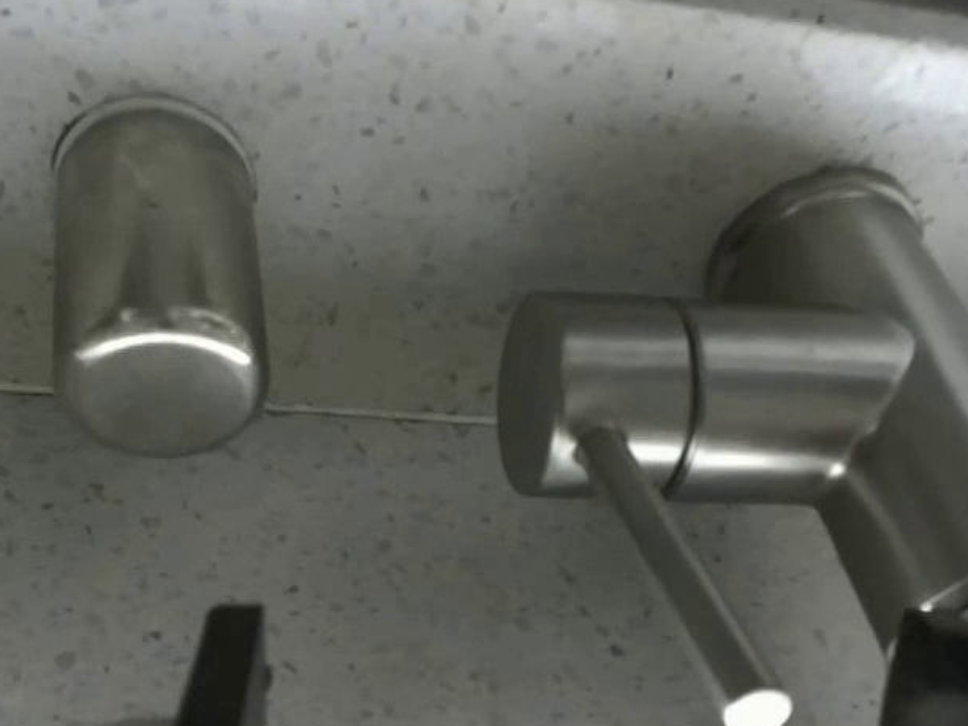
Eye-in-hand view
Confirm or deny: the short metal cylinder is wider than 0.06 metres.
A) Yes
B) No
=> B
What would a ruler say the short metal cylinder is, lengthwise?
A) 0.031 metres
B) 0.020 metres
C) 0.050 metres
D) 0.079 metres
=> D
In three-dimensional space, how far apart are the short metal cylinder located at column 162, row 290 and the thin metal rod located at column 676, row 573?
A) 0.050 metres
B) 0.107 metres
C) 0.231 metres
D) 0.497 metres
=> B
